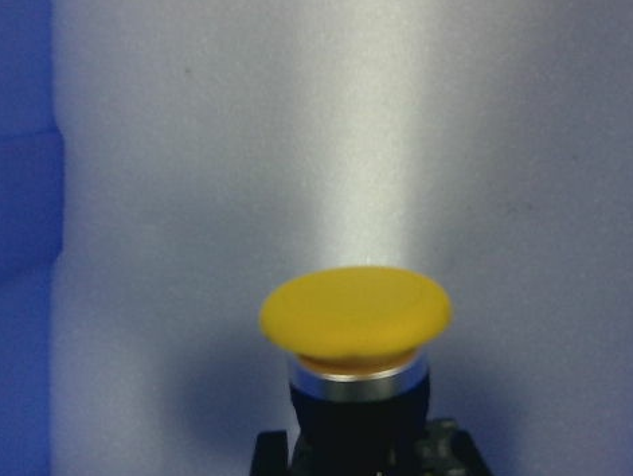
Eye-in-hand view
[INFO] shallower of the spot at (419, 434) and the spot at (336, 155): the spot at (419, 434)
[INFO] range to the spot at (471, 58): 0.161 meters
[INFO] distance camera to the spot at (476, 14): 0.159 meters
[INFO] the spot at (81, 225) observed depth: 0.169 meters
